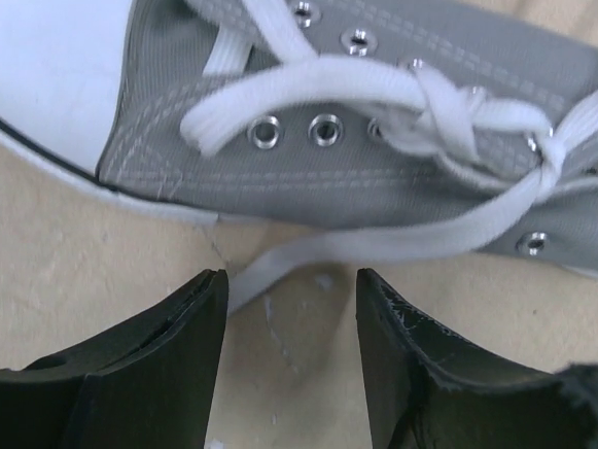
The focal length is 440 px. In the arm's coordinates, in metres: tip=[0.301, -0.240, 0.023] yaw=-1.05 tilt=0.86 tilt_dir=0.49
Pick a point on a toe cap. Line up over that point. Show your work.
Toe cap: pixel (35, 31)
Spot straight below the gripper: (290, 276)
Gap right in the image ≈ -0.065 m
Gap up in the image ≈ 0.067 m
Image right, in the arm's axes = (cos(yaw), sin(yaw)) = (cos(-1.05), sin(-1.05)) = (0.498, -0.867)
Image up, in the arm's axes = (-sin(yaw), cos(yaw)) = (0.867, 0.498)
Move = gap right × image right + gap up × image up = -0.065 × (0.498, -0.867) + 0.067 × (0.867, 0.498) = (0.026, 0.090) m
Target = tip + move = (0.301, -0.240) + (0.026, 0.090) = (0.327, -0.150) m
Distance to move = √(0.026² + 0.090²) = 0.094 m
Lined up already (within 0.02 m)? 0.094 ≥ 0.02, so no
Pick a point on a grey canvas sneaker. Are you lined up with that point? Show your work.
Grey canvas sneaker: pixel (272, 88)
Spot straight below the gripper: (290, 276)
Gap right in the image ≈ -0.004 m
Gap up in the image ≈ 0.051 m
Image right, in the arm's axes = (cos(yaw), sin(yaw)) = (cos(-1.05), sin(-1.05)) = (0.498, -0.867)
Image up, in the arm's axes = (-sin(yaw), cos(yaw)) = (0.867, 0.498)
Move = gap right × image right + gap up × image up = -0.004 × (0.498, -0.867) + 0.051 × (0.867, 0.498) = (0.042, 0.029) m
Target = tip + move = (0.301, -0.240) + (0.042, 0.029) = (0.343, -0.211) m
Distance to move = √(0.042² + 0.029²) = 0.051 m
Lined up (within 0.02 m)? 0.051 ≥ 0.02, so no
